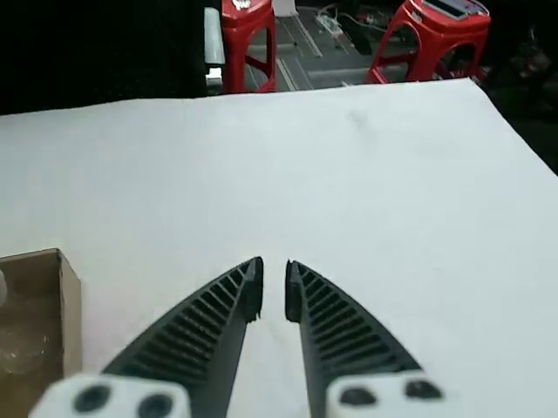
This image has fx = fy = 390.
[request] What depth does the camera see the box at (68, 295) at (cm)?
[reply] 27 cm.
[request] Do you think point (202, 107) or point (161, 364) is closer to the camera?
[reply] Point (161, 364).
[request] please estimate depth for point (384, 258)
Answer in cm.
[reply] 37 cm.
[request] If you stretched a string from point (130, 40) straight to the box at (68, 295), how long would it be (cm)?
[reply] 42 cm.
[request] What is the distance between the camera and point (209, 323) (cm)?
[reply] 10 cm.
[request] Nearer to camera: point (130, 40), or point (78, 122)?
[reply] Point (78, 122).
